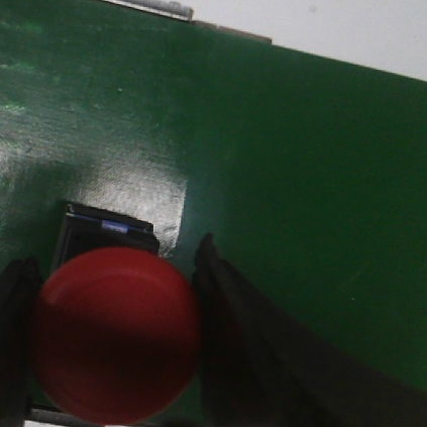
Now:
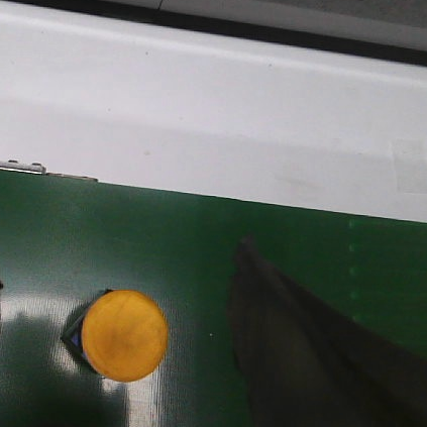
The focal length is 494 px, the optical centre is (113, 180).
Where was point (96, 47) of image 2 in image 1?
out of view
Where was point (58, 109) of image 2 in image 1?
out of view
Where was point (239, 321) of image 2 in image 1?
on the gripper
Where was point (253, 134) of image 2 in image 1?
out of view
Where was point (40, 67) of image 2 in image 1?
out of view
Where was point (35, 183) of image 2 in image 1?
[173, 34]
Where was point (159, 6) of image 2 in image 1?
out of view
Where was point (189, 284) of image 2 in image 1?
[388, 221]
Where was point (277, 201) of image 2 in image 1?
out of view
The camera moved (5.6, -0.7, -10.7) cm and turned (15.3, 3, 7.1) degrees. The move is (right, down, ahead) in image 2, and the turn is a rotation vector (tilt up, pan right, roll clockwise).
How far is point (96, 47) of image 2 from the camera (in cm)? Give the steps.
Same point in image 1: out of view, so can't triangulate
Estimated depth ≈ 41.2 cm
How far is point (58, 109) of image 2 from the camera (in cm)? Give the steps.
Same point in image 1: out of view, so can't triangulate
Estimated depth ≈ 39.1 cm
